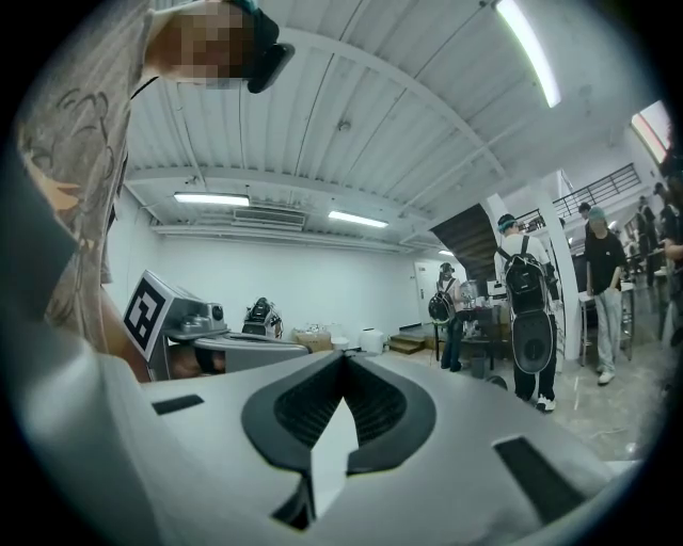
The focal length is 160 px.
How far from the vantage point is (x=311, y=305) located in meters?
3.37

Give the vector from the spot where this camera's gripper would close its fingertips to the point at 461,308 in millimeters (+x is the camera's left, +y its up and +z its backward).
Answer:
(-1630, -487, -1755)

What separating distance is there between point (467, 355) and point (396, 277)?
8.992 ft

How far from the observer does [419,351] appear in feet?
9.46

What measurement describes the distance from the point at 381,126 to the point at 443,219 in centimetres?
230.3

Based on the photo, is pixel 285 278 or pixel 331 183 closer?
pixel 331 183

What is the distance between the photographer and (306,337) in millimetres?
2432

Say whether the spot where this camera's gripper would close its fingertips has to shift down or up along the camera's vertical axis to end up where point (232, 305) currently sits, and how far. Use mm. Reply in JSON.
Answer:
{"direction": "down", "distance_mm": 672}

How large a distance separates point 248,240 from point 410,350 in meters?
4.11

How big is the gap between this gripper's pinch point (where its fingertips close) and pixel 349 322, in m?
3.68

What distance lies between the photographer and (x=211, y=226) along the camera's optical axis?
8.063 ft

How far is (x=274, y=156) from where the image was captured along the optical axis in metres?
1.68

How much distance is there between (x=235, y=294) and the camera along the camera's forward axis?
2863 millimetres

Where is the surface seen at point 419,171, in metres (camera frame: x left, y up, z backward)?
(-1.150, 1.458, -2.029)

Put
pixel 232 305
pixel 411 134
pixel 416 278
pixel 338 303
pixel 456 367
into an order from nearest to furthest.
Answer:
pixel 411 134 < pixel 456 367 < pixel 232 305 < pixel 338 303 < pixel 416 278

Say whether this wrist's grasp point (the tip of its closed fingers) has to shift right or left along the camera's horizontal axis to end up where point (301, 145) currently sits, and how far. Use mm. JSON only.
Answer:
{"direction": "left", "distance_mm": 476}

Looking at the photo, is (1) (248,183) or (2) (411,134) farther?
(1) (248,183)

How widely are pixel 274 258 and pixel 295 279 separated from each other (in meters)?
0.65

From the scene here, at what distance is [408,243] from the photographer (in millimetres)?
3982

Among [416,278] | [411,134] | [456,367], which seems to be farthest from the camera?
[416,278]

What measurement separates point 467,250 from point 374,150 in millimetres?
3352

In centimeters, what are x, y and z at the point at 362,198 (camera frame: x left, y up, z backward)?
(-31.9, 112.8, -243.7)

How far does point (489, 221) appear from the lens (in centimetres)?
261.1

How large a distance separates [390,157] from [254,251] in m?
3.07

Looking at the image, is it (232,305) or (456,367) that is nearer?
(456,367)

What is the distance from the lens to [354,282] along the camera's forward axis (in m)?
3.90

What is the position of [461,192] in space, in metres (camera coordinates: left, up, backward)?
(-2.170, 1.400, -2.364)
